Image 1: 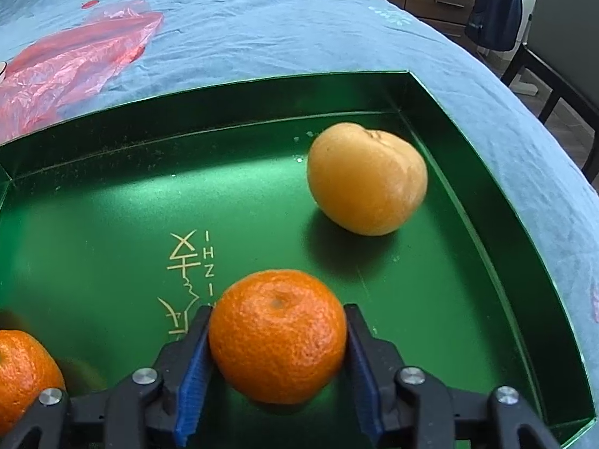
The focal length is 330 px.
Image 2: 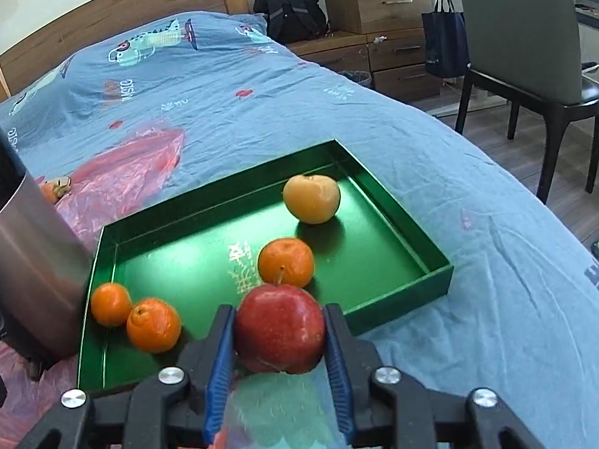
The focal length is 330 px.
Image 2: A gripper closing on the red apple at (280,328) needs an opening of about 31 millimetres.
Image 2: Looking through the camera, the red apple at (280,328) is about 101 millimetres away.
